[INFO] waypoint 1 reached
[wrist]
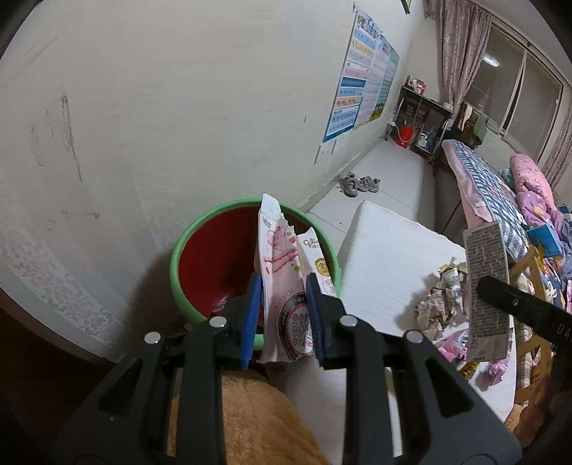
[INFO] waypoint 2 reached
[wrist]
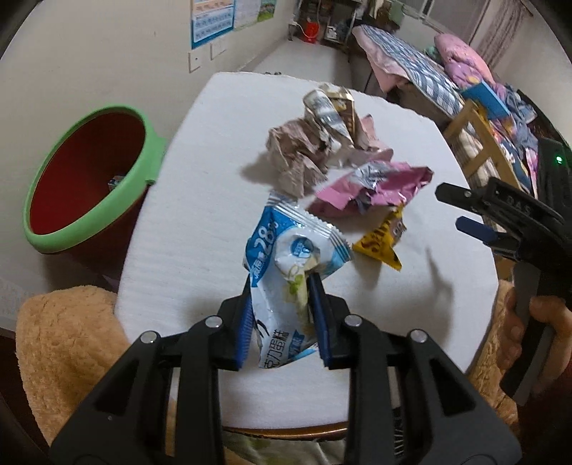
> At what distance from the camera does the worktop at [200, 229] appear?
approximately 204 mm
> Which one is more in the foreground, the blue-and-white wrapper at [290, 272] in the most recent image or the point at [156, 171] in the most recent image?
the blue-and-white wrapper at [290, 272] in the most recent image
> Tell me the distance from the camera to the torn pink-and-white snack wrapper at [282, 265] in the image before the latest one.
approximately 125 mm
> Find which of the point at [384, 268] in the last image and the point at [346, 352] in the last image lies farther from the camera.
the point at [384, 268] in the last image
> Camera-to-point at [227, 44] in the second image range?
approximately 780 mm
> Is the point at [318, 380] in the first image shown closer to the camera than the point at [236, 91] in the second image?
yes
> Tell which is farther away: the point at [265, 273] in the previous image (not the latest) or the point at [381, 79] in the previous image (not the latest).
the point at [381, 79] in the previous image (not the latest)
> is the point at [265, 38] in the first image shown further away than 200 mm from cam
yes
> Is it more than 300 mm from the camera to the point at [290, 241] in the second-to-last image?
no
